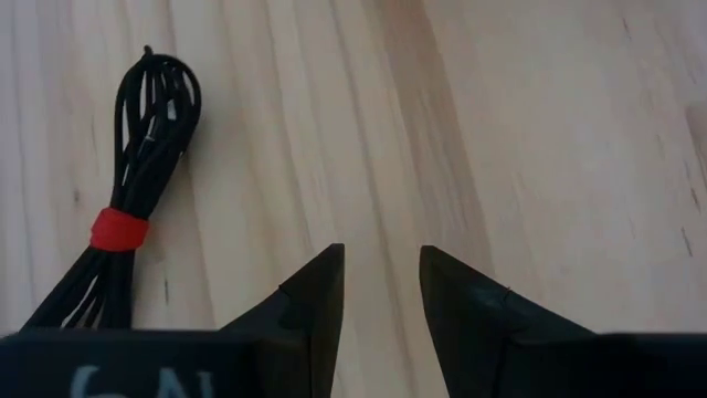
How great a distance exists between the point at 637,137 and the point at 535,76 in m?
0.06

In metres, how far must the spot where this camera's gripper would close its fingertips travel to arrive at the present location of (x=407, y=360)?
0.09

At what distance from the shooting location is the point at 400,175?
18.3 centimetres

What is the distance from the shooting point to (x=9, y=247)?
0.19 m

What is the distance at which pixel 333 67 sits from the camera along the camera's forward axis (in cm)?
19.4

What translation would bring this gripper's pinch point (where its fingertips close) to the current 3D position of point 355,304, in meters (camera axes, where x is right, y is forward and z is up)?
(-0.011, 0.066, -0.031)

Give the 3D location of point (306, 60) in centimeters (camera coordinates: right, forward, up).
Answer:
(-2.7, 19.5, 7.8)

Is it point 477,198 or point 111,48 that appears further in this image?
point 111,48

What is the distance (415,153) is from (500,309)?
0.414ft

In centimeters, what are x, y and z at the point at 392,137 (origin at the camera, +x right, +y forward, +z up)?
(1.9, 18.6, 3.4)

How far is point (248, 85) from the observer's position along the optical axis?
196 mm

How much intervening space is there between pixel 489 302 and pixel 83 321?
0.647ft

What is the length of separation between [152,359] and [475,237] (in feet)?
0.54

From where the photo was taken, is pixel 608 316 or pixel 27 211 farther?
pixel 27 211

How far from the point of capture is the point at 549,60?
0.611 ft

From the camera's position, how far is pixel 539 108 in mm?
183

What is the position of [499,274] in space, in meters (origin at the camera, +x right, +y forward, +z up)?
(0.070, 0.174, -0.035)

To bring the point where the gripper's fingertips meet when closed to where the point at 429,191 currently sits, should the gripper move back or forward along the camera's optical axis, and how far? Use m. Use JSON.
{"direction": "forward", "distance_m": 0.072}

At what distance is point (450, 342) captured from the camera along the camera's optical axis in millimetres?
83

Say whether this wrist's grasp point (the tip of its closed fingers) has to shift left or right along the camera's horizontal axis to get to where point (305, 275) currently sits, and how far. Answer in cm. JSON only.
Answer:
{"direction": "left", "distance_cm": 2.2}

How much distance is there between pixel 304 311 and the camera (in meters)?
0.07

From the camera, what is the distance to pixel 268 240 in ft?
0.60

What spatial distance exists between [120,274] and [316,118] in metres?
0.12

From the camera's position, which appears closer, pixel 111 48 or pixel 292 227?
pixel 292 227

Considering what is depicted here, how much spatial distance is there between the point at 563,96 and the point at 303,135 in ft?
0.45
